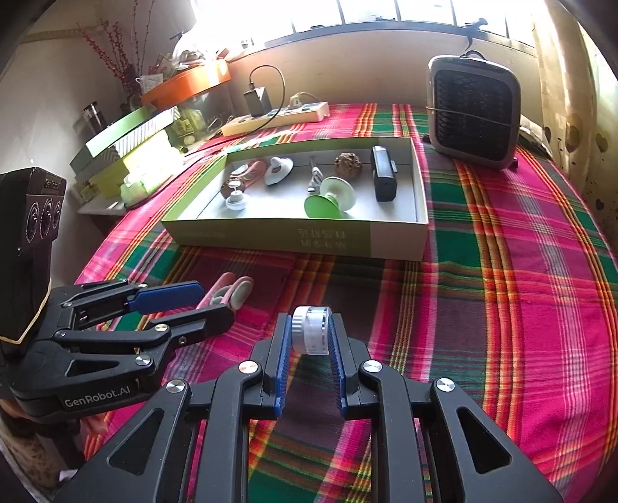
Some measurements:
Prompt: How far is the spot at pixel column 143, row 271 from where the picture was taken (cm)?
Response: Somewhere near 22.7 cm.

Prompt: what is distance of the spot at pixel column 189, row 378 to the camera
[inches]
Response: 5.2 in or so.

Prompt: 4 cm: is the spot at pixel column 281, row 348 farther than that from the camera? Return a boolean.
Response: true

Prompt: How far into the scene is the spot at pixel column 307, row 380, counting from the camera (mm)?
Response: Approximately 122 mm.

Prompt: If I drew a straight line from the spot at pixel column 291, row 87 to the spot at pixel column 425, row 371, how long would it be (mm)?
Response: Somewhere around 700 mm.

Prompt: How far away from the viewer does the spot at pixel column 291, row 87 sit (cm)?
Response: The camera is 55.9 cm from the spot at pixel column 291, row 87.

